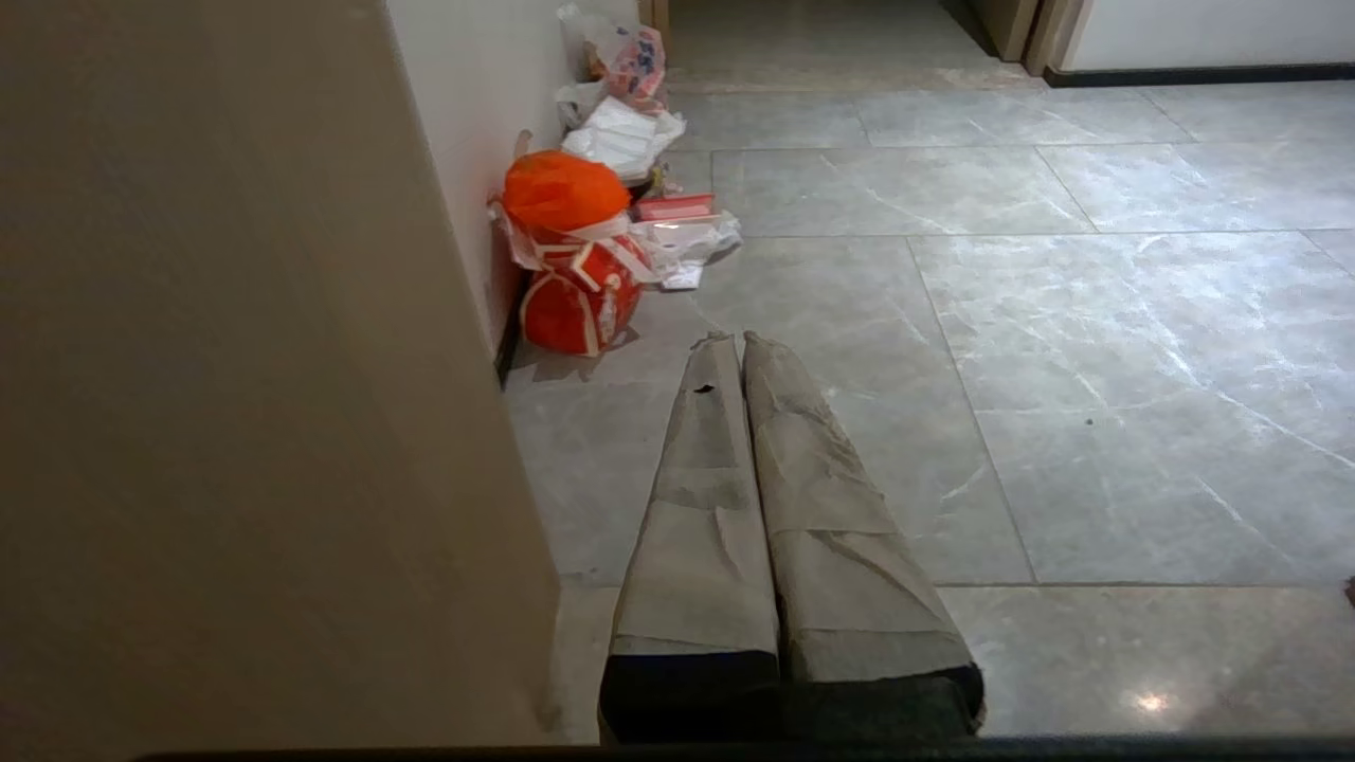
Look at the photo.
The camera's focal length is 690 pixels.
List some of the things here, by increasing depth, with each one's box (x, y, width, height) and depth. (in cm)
1. orange plastic bag: [503, 150, 128, 92], 102.7 cm
2. red bag: [501, 151, 154, 206], 104.9 cm
3. white plastic bag: [631, 212, 111, 78], 136.7 cm
4. white plastic bag: [562, 96, 123, 88], 153.7 cm
5. white plastic bag: [555, 81, 52, 49], 168.4 cm

